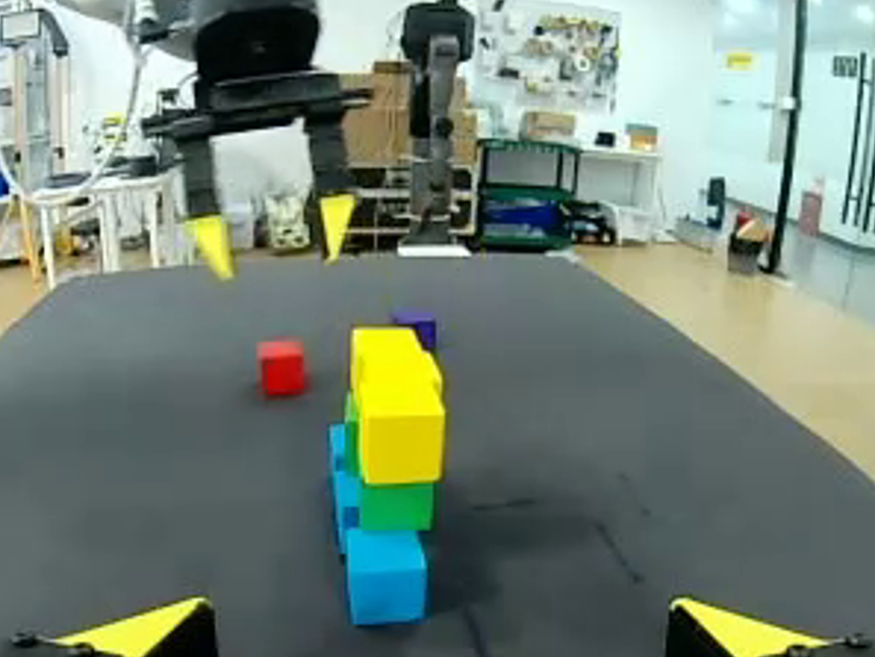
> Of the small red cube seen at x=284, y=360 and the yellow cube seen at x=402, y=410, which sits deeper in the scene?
the small red cube
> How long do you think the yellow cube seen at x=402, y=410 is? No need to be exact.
5 centimetres
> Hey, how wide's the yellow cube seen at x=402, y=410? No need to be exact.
3 centimetres
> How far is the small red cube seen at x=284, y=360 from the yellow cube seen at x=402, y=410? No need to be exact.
22 centimetres
